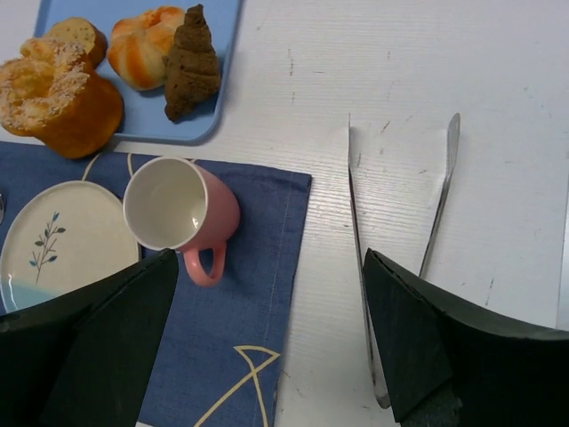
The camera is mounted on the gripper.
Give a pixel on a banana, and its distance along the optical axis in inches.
banana not found
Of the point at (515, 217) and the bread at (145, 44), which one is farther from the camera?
the bread at (145, 44)
